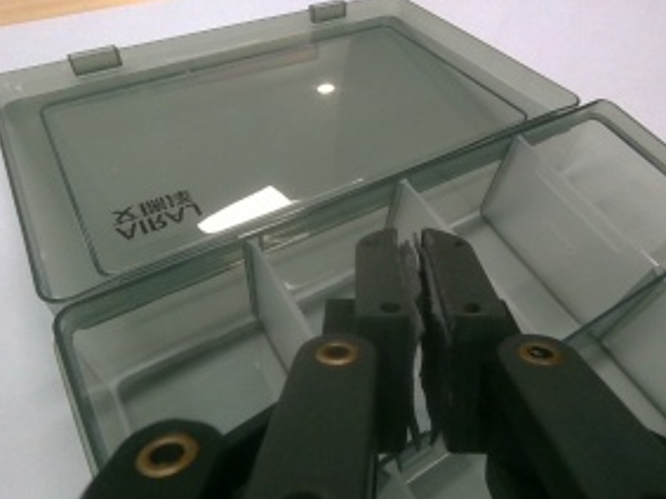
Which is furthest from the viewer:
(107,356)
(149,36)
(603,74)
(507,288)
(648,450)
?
(603,74)

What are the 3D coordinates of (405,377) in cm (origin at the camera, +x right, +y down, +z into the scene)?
(1.1, 1.9, 7.6)

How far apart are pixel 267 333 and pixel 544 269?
0.10 metres

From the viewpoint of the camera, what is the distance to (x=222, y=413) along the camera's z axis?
149mm

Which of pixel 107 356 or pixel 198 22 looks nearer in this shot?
pixel 107 356

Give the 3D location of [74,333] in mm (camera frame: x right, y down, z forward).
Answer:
(-60, 20, 123)

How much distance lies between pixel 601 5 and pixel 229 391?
1.075 ft

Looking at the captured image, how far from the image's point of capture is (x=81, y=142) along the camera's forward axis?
20.2 centimetres

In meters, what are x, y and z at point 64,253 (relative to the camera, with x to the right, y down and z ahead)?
(-0.086, 0.001, 0.169)

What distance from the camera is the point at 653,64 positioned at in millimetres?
279

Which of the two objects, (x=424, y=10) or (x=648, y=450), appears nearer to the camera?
(x=648, y=450)

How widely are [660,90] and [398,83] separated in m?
0.15

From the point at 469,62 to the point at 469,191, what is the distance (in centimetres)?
8.9

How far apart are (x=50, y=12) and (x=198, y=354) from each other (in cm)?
24.4

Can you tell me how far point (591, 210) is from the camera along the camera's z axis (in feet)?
0.50

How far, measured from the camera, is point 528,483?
6.2 centimetres

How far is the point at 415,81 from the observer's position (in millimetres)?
244

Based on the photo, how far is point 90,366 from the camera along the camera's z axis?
0.14 meters

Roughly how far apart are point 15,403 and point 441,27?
0.784 feet

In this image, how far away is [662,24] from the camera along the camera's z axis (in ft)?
1.01

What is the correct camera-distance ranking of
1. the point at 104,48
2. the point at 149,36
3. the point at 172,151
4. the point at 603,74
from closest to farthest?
1. the point at 172,151
2. the point at 104,48
3. the point at 149,36
4. the point at 603,74

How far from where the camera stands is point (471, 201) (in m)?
0.20

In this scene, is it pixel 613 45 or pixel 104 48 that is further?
pixel 613 45
